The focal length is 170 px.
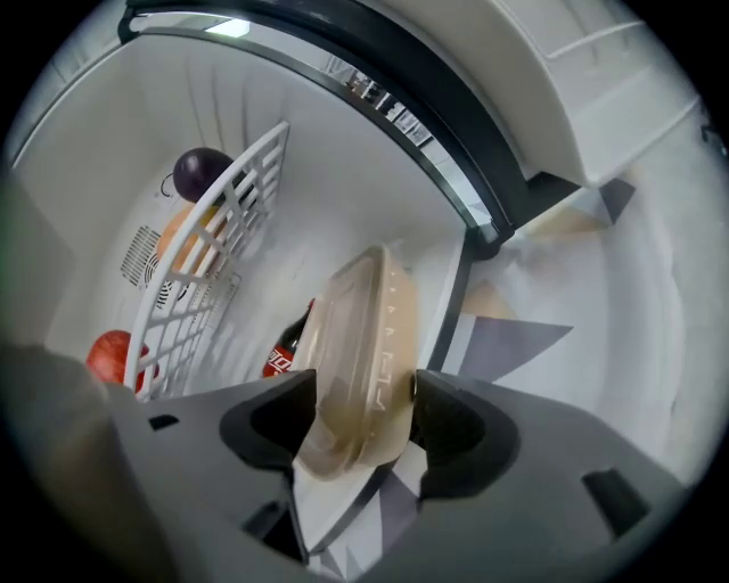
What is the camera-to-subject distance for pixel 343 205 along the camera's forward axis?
0.164 meters

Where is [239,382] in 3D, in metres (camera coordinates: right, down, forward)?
(-0.191, 0.145, 0.211)

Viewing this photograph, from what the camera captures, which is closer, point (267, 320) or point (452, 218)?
point (452, 218)

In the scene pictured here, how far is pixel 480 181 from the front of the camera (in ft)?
0.329

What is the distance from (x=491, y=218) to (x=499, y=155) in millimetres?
58

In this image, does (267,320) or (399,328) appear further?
(267,320)

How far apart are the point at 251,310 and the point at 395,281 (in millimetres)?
229

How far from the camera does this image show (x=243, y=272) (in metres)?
0.227

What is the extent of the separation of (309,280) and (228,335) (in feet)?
0.494

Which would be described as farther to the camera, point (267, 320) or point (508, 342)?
point (267, 320)

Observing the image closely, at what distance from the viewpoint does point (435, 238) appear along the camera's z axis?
15.2 centimetres

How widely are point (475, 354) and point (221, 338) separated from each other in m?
0.318

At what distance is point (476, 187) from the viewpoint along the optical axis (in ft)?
0.344

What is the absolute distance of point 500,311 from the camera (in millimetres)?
128

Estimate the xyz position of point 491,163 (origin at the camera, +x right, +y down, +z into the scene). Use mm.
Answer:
(86, -84, 85)

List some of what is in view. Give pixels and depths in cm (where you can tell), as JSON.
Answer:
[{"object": "bottle", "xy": [286, 347], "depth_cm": 20.8}, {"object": "wire shelf", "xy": [215, 261]}, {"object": "container", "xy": [366, 341]}, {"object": "dark fruit", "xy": [204, 170]}]

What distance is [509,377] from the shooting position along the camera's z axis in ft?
0.320

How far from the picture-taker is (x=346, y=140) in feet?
0.347
